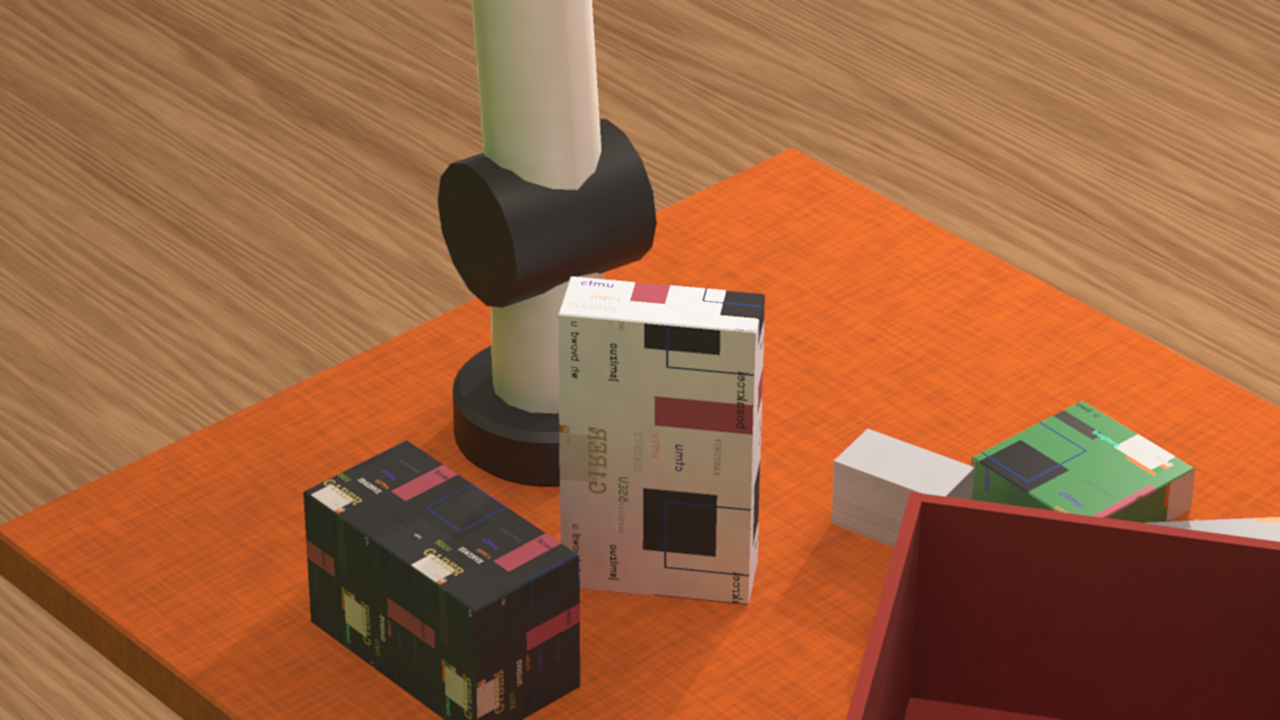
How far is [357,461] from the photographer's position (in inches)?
74.64

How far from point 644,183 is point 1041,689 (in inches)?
13.06

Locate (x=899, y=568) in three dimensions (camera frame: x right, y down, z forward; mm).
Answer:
(118, 94, 1621)

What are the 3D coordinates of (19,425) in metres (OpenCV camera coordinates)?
(-0.601, 0.063, 3.467)

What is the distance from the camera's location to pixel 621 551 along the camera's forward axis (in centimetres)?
178.7

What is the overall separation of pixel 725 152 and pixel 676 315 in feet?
7.234

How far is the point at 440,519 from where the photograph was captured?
171.6cm

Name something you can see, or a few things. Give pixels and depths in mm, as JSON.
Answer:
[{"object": "block", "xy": [888, 482], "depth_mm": 1816}]

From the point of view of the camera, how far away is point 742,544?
5.815ft

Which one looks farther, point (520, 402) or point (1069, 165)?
point (1069, 165)

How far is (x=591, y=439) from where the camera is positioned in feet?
5.747

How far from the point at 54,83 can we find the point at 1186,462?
2.360 m

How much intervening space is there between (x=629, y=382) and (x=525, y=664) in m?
0.146

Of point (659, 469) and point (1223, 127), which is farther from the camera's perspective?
point (1223, 127)

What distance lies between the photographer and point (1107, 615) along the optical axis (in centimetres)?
167.6

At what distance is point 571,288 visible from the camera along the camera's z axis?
5.684 ft

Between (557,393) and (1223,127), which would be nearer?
(557,393)

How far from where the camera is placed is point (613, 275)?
80.70 inches
